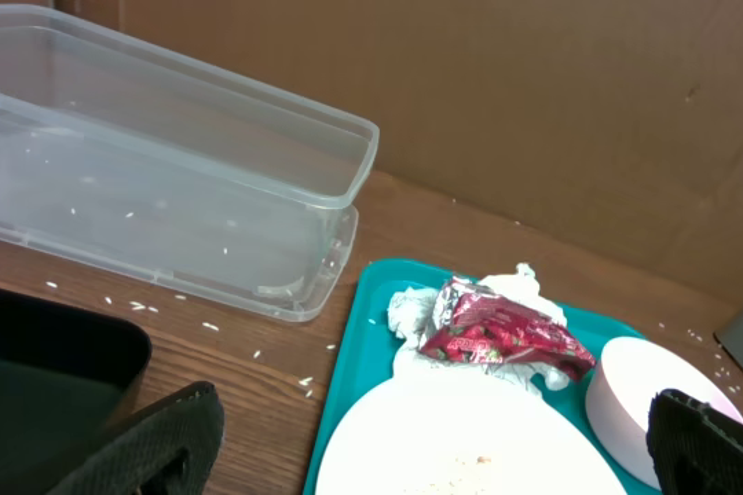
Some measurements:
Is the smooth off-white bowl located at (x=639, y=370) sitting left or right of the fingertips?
Pretty sure it's right.
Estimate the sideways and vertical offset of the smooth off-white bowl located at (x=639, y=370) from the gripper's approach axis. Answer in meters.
It's 0.151 meters to the right and 0.158 meters down.
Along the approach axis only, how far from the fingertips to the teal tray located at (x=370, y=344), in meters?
Estimated 0.196 meters.
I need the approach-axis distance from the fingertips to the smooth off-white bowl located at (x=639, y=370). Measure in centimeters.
Something like 19.0 centimeters.
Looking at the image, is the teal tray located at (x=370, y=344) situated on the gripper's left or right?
My answer: left.
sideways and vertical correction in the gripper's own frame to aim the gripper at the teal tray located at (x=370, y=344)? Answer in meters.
To line the gripper up with the teal tray located at (x=370, y=344) in its own frame, it should move 0.050 meters to the left and 0.137 meters down.
